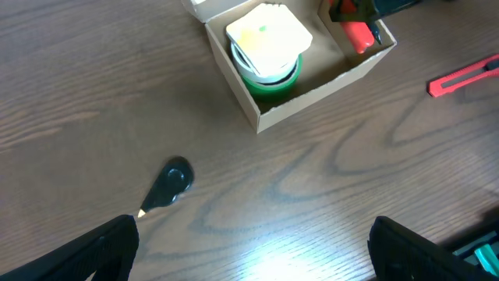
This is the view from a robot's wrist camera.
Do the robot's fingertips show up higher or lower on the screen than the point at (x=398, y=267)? higher
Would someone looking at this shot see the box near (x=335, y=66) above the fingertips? yes
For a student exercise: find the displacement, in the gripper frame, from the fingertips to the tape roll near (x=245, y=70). 7 mm to the left / 12 mm up / 249 mm forward
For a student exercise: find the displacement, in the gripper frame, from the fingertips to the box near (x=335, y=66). 133 mm to the right / 2 mm up / 339 mm forward
